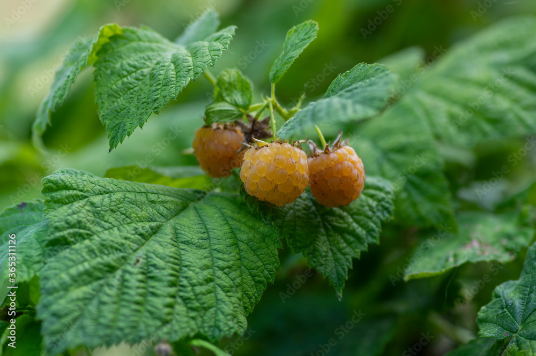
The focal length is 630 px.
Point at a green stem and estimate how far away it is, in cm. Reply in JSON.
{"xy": [272, 118], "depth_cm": 17.7}
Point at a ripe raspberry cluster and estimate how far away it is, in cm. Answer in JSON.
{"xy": [280, 166], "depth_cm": 16.9}
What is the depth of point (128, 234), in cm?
16.5
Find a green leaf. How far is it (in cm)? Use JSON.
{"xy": [148, 75], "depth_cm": 18.6}
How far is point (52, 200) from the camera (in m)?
0.166
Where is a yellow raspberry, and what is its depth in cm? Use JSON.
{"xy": [275, 173], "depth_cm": 16.8}
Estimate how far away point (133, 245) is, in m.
0.163
